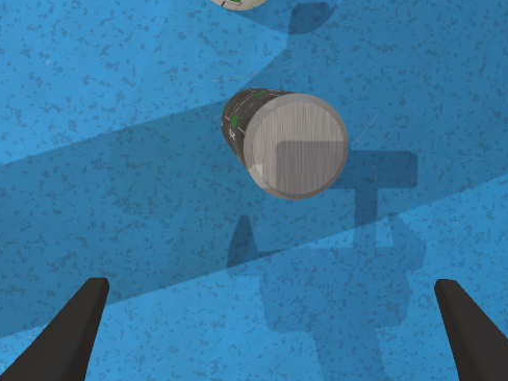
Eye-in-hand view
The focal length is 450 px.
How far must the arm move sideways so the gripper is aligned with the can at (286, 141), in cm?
Right by 0.8 centimeters
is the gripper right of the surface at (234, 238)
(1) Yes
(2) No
1
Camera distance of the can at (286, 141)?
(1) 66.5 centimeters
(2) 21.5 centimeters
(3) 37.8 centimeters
2
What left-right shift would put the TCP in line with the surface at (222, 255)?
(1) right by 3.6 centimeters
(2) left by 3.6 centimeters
2
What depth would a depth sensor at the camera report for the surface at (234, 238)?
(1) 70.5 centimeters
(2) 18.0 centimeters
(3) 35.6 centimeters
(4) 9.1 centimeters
3
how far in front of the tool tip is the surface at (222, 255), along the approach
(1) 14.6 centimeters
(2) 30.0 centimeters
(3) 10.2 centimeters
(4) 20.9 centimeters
1
